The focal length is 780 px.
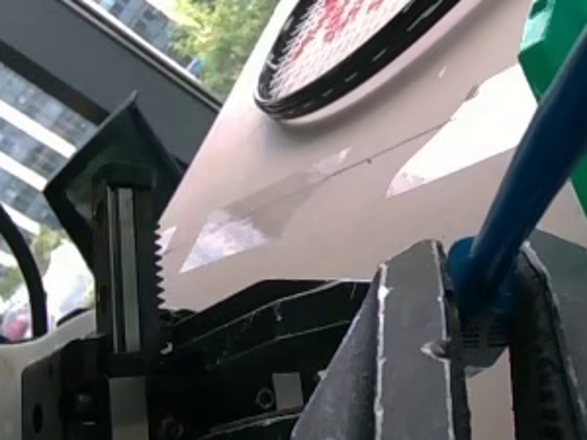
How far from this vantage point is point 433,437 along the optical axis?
0.205ft

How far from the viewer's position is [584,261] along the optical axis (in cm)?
8.3

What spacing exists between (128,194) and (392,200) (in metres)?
0.224

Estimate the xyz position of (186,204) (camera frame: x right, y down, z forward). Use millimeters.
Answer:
(-93, -15, 710)

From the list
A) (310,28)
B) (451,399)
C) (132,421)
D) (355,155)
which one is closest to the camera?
(451,399)

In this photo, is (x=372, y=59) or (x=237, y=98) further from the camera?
(x=237, y=98)

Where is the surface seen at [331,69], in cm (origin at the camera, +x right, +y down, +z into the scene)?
(2.7, -10.3, 52.7)

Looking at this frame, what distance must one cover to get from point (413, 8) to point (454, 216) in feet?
0.647

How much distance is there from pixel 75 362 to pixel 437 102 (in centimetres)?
28.7

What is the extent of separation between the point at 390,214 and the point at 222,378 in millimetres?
226

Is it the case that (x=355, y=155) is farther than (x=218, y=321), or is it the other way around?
(x=355, y=155)

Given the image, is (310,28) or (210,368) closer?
(210,368)

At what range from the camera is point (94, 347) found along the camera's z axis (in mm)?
171

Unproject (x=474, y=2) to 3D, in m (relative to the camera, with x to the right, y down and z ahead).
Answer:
(0.109, -0.131, 0.450)

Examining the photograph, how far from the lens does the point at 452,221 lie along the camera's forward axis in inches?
13.11

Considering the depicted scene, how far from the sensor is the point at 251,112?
712mm

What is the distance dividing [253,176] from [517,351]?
1.705ft

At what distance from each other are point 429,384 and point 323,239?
0.366 m

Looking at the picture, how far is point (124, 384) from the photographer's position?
0.168 m

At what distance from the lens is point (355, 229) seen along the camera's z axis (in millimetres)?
407

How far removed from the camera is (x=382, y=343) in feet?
0.240

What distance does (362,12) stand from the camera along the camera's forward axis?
1.898ft

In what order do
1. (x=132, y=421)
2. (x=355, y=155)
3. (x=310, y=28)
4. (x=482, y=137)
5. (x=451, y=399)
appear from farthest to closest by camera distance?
(x=310, y=28) → (x=355, y=155) → (x=482, y=137) → (x=132, y=421) → (x=451, y=399)
